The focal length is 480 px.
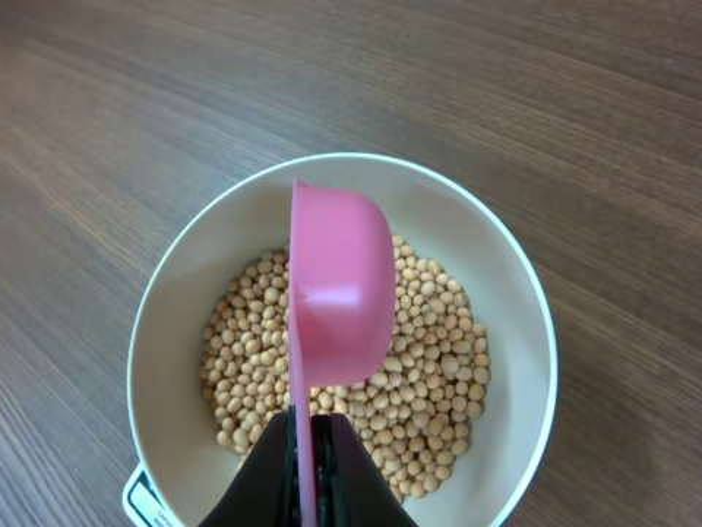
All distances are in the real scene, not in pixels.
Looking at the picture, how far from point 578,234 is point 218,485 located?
0.750ft

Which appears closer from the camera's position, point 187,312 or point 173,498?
point 173,498

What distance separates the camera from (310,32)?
0.38 meters

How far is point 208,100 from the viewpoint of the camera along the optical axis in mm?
376

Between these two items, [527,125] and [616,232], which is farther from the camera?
[527,125]

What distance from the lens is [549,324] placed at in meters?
0.17

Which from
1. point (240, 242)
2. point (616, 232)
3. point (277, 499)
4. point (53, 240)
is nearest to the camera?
point (277, 499)

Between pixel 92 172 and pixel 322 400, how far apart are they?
295 millimetres

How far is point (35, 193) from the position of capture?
1.266 feet

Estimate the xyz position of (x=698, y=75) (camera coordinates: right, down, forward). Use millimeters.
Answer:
(203, -111, 294)

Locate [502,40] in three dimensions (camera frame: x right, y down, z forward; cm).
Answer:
(10.3, -15.3, 33.3)

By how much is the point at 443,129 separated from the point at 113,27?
1.130ft

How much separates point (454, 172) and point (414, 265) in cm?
9.7

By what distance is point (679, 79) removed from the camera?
0.30 meters

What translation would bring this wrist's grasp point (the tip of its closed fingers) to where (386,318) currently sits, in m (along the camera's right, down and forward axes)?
(0.019, -0.018, 0.054)

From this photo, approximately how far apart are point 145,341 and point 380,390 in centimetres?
10.8

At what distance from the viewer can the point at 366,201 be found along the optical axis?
0.16m

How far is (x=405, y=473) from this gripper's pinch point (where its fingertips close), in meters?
0.13

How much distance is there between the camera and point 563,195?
0.29 meters

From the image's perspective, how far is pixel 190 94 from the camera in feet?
1.26

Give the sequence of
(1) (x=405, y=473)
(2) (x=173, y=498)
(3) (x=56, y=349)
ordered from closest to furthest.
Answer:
1. (2) (x=173, y=498)
2. (1) (x=405, y=473)
3. (3) (x=56, y=349)

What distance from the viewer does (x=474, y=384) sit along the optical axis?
0.22 m

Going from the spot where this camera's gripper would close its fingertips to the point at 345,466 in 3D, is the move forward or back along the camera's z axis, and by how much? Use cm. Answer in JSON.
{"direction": "back", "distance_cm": 2.4}

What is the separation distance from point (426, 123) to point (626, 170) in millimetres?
122

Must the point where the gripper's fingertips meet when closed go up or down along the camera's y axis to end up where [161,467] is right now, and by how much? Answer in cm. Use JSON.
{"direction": "down", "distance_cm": 4.6}

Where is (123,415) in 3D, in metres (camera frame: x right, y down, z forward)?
(-0.149, 0.100, 0.299)

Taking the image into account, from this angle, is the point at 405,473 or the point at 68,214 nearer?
the point at 405,473
